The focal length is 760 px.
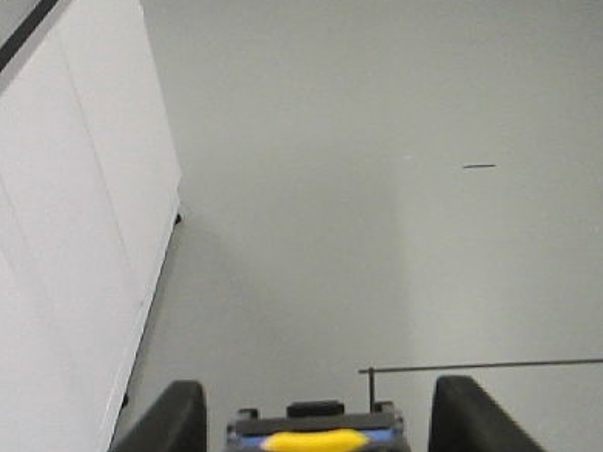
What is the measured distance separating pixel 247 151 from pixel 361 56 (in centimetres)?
71.0

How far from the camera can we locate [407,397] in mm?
1443

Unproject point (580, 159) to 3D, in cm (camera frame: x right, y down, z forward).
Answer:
(75.0, -17.8, 204.1)

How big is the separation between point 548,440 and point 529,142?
103.4cm

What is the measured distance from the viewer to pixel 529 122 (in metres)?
2.225

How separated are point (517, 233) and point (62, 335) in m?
1.090

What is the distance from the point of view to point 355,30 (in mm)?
2924

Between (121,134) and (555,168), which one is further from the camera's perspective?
(555,168)

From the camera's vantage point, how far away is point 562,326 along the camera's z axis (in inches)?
60.94

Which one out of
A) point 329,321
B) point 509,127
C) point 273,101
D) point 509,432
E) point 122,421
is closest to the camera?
point 509,432

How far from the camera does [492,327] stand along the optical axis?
1566mm

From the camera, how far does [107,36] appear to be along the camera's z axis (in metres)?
1.532

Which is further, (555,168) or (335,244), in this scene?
(555,168)

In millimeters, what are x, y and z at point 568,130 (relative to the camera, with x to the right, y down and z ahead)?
(761, -273, 2169)

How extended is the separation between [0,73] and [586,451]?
110.8 cm

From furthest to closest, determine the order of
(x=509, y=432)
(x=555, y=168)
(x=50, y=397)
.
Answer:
(x=555, y=168), (x=50, y=397), (x=509, y=432)

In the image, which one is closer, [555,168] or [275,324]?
[275,324]

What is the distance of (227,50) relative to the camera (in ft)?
9.506

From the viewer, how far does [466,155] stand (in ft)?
6.970

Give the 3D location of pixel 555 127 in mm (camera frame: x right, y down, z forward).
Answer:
(734, -285, 2192)

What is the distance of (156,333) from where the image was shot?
5.488 feet

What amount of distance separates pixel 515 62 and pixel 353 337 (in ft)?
4.525

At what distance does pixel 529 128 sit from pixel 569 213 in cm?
42.9
